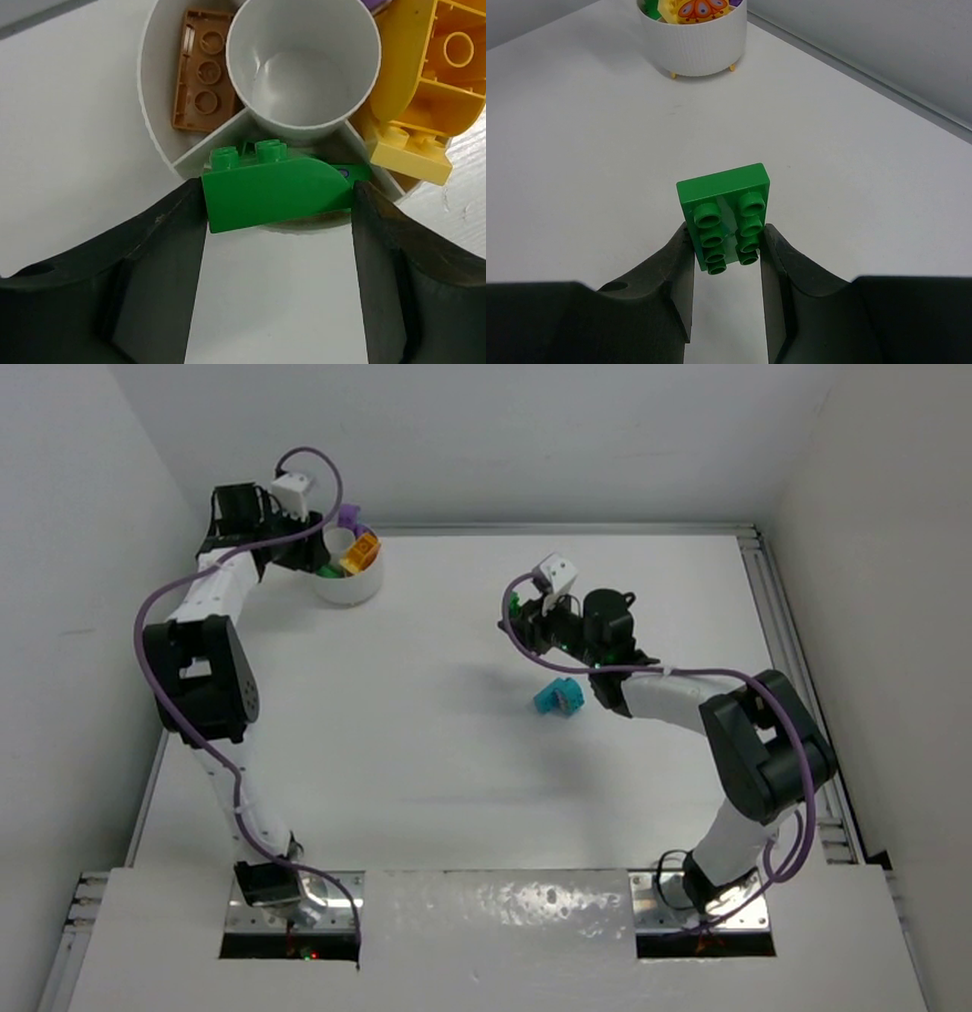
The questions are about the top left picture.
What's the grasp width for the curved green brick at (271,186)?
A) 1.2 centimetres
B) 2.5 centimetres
B)
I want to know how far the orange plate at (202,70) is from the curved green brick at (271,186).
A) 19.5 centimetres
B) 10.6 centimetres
B)
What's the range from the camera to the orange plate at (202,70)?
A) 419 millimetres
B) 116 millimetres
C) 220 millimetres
C)
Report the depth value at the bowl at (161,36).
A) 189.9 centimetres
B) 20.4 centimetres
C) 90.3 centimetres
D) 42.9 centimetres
B)
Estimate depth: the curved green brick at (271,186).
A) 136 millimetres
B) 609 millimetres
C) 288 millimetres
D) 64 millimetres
A)
